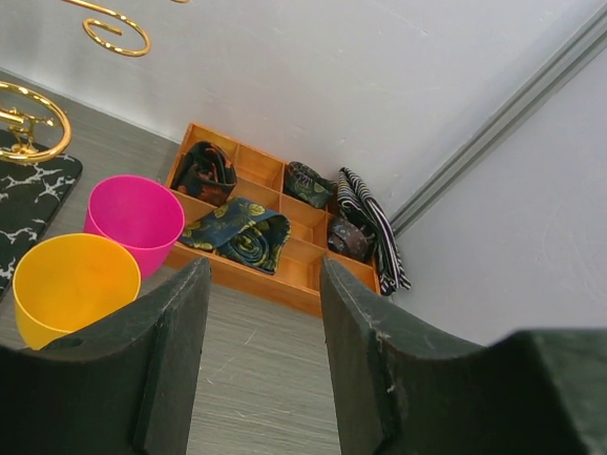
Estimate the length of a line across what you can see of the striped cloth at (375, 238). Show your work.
Physical size ~ 22.5 cm
Edges: (341, 169), (399, 287)
Size in the image = sqrt((399 - 341)**2 + (287 - 169)**2) = 131 px
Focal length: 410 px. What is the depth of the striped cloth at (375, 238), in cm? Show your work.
Distance = focal length * physical size / size in the image = 410 * 22.5 / 131 = 70.4 cm
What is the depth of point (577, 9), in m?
0.553
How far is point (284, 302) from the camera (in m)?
0.571
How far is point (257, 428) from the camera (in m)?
0.453
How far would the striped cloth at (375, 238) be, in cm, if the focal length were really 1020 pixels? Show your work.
Distance = focal length * physical size / size in the image = 1020 * 22.5 / 131 = 175.2 cm
